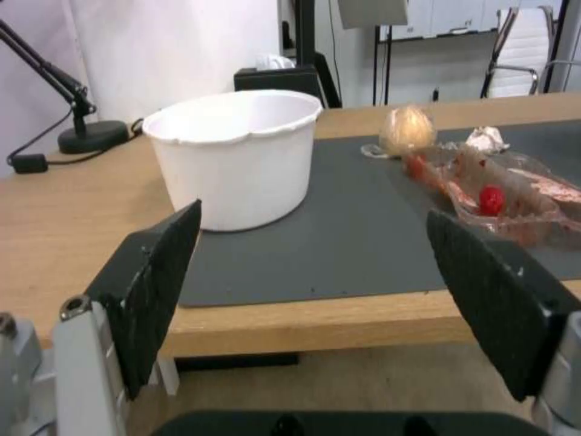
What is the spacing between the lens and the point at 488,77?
215.7 cm

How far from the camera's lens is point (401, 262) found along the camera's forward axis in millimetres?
303

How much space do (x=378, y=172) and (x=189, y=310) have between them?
12.79 inches

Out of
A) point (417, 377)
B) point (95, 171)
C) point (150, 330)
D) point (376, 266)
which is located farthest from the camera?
point (417, 377)

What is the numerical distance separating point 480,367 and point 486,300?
1.386 m

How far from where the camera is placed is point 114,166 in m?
0.576

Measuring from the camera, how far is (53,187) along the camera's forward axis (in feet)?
1.695

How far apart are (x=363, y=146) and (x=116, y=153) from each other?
0.526 meters

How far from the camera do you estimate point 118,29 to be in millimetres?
765

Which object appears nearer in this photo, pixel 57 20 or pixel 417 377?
pixel 57 20

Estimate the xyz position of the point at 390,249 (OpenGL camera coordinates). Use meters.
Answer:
(0.109, -0.023, -0.319)

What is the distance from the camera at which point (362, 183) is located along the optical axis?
0.441 metres

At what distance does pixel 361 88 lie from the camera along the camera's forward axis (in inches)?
114.40

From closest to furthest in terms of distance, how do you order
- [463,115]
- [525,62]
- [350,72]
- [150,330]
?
1. [150,330]
2. [463,115]
3. [525,62]
4. [350,72]

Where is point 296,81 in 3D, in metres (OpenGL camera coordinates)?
(0.016, 0.251, -0.702)

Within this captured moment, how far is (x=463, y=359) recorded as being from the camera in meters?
1.224

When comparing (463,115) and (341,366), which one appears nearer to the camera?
(463,115)

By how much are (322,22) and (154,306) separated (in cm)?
296.5

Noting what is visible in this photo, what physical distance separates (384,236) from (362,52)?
9.172 feet

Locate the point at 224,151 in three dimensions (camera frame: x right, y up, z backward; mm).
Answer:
(-71, 56, -317)

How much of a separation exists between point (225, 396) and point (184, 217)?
3.900 ft

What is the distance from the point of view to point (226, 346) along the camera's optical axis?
275 mm

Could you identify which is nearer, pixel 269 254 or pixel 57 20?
pixel 269 254
